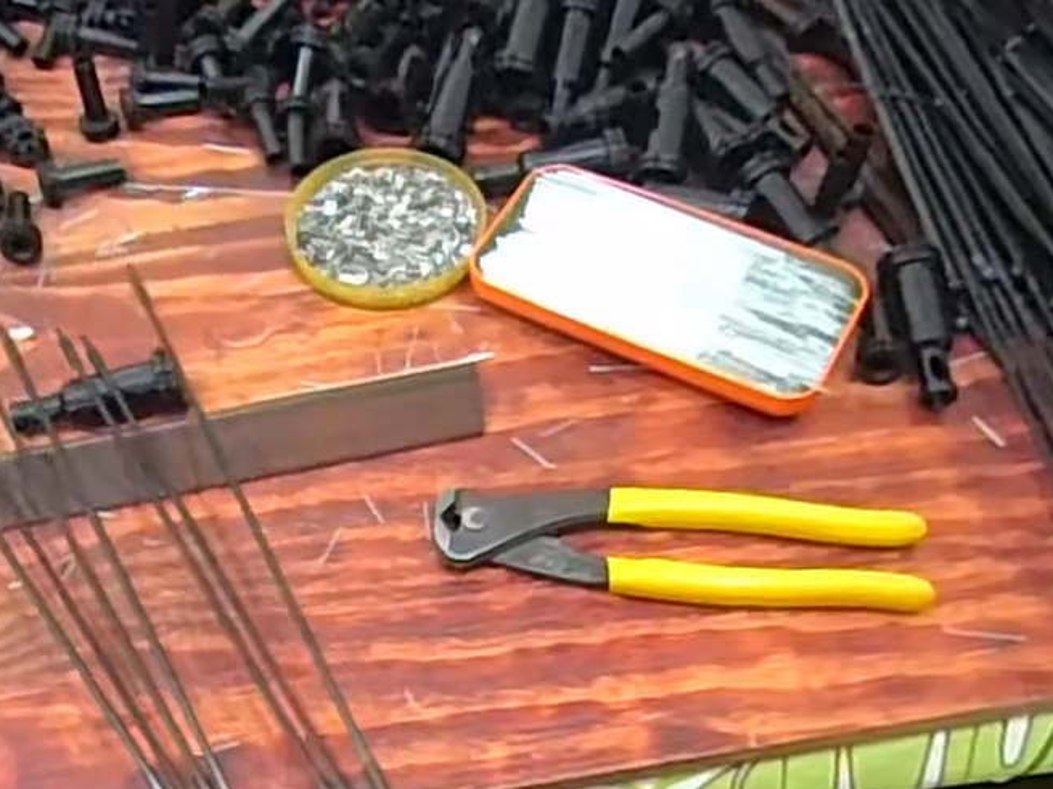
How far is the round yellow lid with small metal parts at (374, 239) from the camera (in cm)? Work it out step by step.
Edges: (284, 228), (485, 228)
Physical size parallel to the image plane ≈ 8.6 cm
Apparent size = 485 − 284 = 201 px
Focal length ≈ 1170 px
Distance from the camera = focal length × physical size / apparent size = 1170 × 8.6 / 201 = 50.1 cm
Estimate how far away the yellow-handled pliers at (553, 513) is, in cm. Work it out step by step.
Edges: (430, 516), (917, 543)
Physical size parallel to the image plane ≈ 16.9 cm
Apparent size = √((917 − 430)² + (543 − 516)²) = 488 px
Distance from the camera = focal length × physical size / apparent size = 1170 × 16.9 / 488 = 40.5 cm
